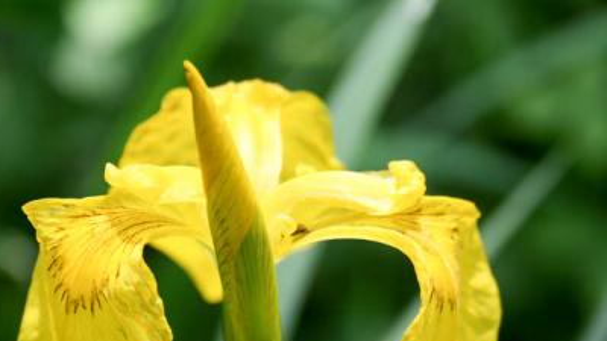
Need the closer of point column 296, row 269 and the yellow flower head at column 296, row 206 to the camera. the yellow flower head at column 296, row 206
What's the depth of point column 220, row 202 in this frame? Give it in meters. 0.324 meters
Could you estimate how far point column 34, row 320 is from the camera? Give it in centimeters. 33.0 centimeters
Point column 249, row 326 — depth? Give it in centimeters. 33.5 centimeters
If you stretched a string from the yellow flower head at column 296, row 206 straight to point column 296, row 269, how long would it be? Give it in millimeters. 97 millimeters
